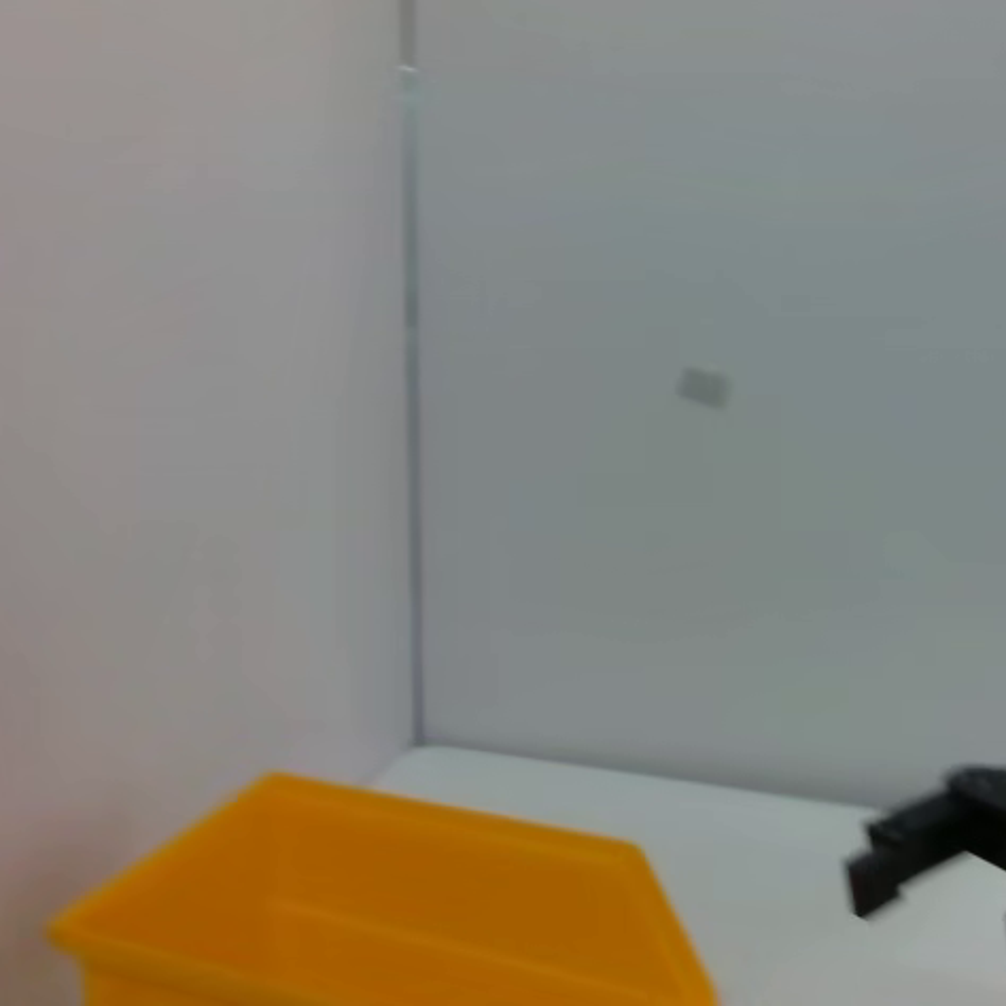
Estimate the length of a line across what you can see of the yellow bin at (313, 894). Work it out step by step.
True span ≈ 21.9 cm
Edge pixels: (100, 890), (661, 890)
Apparent span = 661 − 100 = 561 px
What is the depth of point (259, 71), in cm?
67.8
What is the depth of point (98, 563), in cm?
59.9
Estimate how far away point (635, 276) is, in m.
0.801
